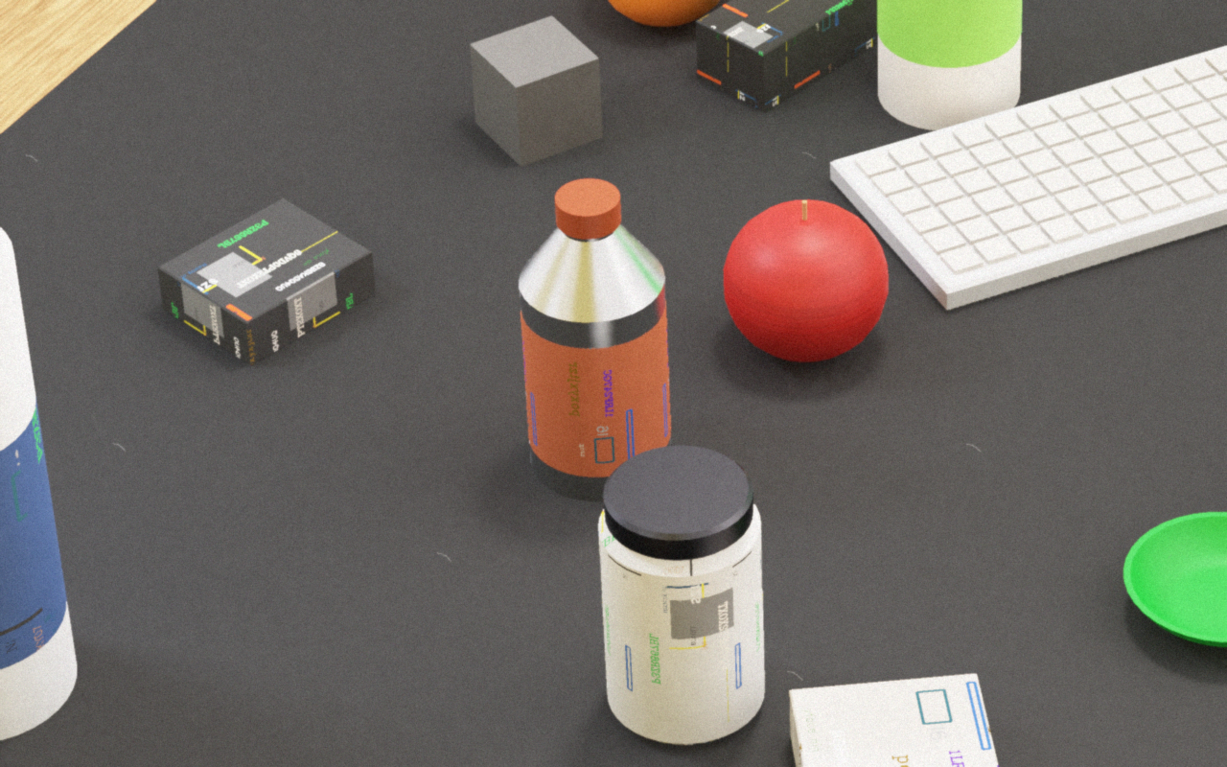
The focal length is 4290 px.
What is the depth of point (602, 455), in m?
2.019
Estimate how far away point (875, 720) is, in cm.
186.4
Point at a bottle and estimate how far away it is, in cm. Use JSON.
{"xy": [592, 345], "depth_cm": 198.0}
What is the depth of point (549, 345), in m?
1.988
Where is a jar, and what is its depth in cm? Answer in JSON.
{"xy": [682, 594], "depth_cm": 183.7}
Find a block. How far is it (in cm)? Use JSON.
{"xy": [536, 90], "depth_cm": 224.0}
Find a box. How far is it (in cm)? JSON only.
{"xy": [266, 281], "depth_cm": 214.2}
